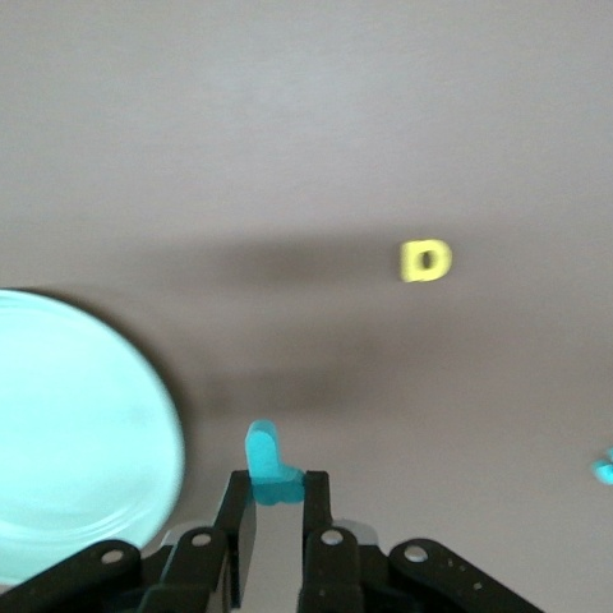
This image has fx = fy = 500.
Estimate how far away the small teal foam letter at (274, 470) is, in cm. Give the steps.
Physical size: about 2.4 cm
Edges: (267, 420), (280, 502)
Apparent size = sqrt((280 - 267)^2 + (502 - 420)^2) = 83 px
Depth = focal length * physical size / apparent size = 500 * 2.4 / 83 = 14.5 cm
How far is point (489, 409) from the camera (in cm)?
32.5
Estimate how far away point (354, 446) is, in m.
0.329
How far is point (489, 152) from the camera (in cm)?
28.1
